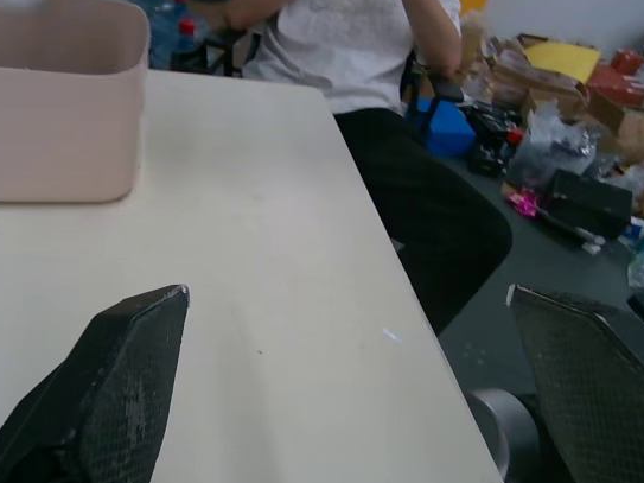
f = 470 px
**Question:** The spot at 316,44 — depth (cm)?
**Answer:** 106.9 cm.

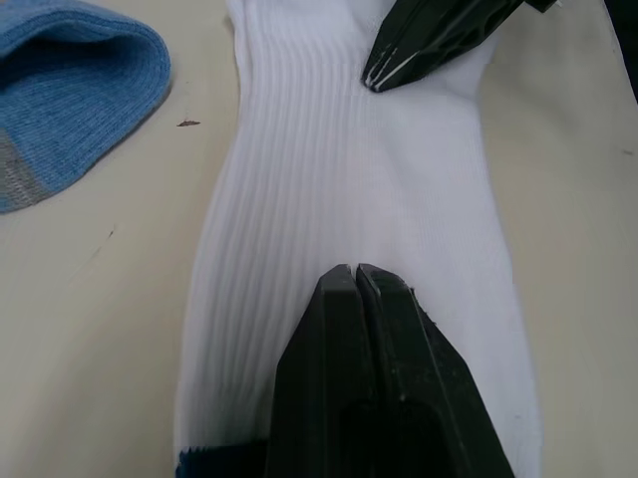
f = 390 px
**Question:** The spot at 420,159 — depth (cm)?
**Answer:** 12.2 cm.

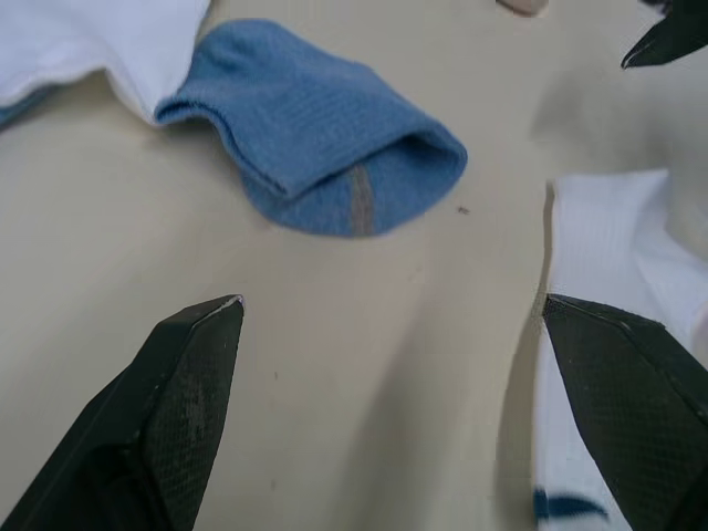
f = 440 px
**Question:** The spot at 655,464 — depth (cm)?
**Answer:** 6.5 cm.

